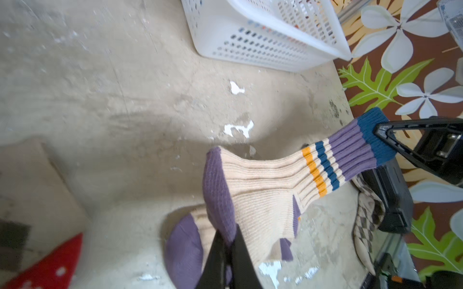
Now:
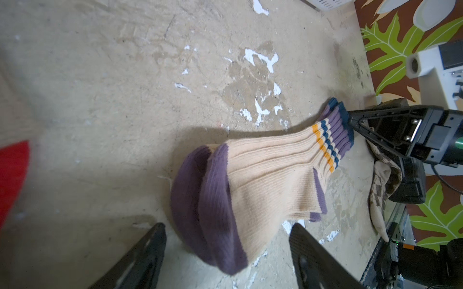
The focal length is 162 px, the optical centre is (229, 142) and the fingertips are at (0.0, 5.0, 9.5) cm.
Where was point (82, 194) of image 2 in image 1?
[108, 258]
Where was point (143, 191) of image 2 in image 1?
[146, 251]
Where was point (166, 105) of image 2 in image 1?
[164, 185]
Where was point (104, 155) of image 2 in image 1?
[122, 229]
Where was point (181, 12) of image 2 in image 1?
[176, 114]
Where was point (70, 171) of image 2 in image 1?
[102, 244]
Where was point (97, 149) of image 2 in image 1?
[118, 226]
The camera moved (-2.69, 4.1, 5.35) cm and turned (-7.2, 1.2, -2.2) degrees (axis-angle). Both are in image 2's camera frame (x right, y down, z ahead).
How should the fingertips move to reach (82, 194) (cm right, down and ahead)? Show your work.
Match in image 1: (108, 258)
Lens distortion: small, but non-square pixels can throw off triangulation
Depth by eye ~ 8.0 cm
Right of the camera ~ -7.3 cm
Down from the camera ~ 2.4 cm
Offset = (right, down, depth) - fingertips = (-7.3, 2.4, 8.0) - (0.0, 5.0, 9.5) = (-7.3, -2.6, -1.5) cm
If I closed now, would that point be between the fingertips? no
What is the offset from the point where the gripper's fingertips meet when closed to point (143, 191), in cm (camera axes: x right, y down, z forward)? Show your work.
Match in image 1: (146, 251)
Lens distortion: small, but non-square pixels can throw off triangulation
Depth by eye ~ 9.6 cm
Right of the camera ~ -5.1 cm
Down from the camera ~ 2.7 cm
Offset = (right, down, depth) - fingertips = (-5.1, 2.7, 9.6) - (0.0, 5.0, 9.5) = (-5.1, -2.3, 0.1) cm
If I closed now, would that point be between the fingertips? no
